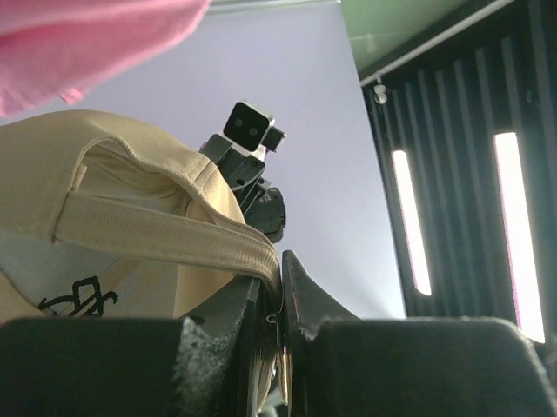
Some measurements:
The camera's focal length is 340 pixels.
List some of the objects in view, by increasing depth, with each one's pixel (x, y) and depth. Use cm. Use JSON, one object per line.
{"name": "pink cloth", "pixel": [50, 49], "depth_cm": 30.1}
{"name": "fluorescent light", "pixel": [514, 208], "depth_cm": 175.4}
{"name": "fluorescent light", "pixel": [412, 231], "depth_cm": 253.2}

